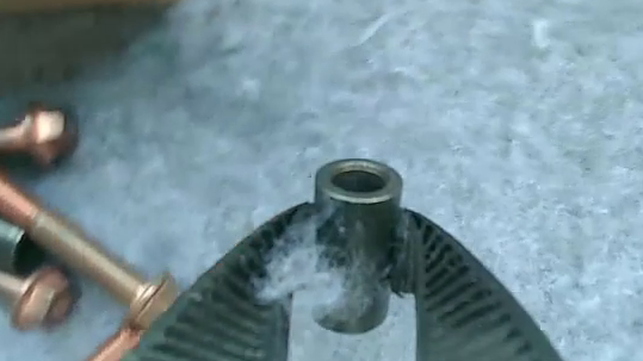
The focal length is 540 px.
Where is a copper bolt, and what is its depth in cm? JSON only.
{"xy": [41, 299], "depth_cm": 16.2}
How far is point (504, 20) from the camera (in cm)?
17.3
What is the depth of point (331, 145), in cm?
17.4
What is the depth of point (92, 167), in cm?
17.6
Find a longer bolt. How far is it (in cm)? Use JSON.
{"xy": [147, 298], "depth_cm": 16.8}
